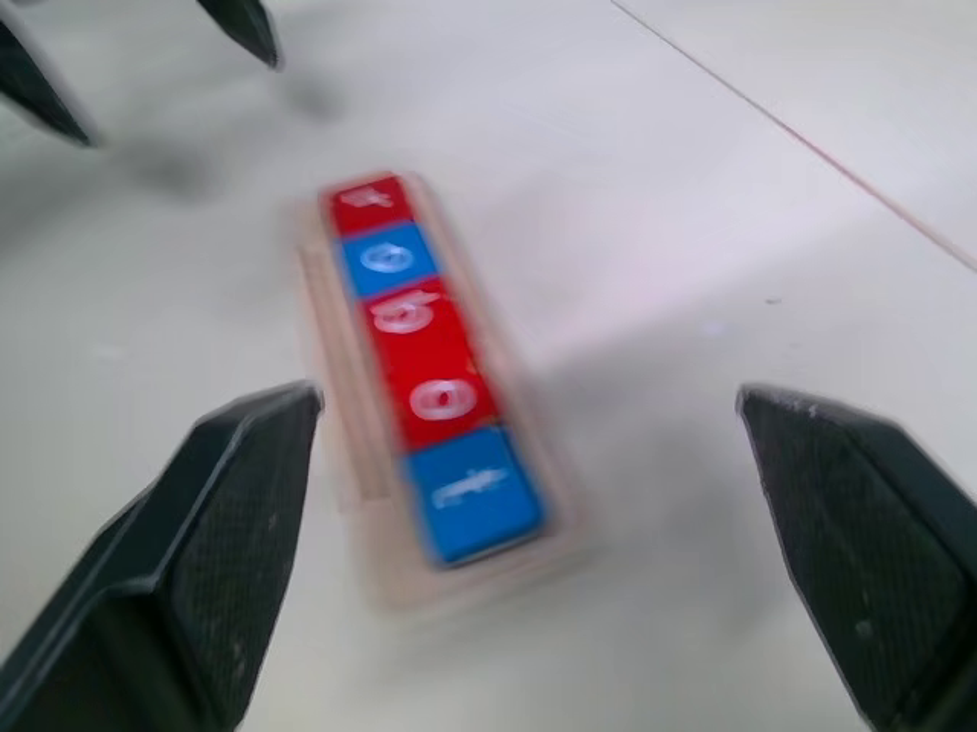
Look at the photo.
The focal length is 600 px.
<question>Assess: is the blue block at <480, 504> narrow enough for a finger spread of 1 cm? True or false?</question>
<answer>False</answer>
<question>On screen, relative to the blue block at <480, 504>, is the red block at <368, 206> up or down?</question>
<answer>Up</answer>
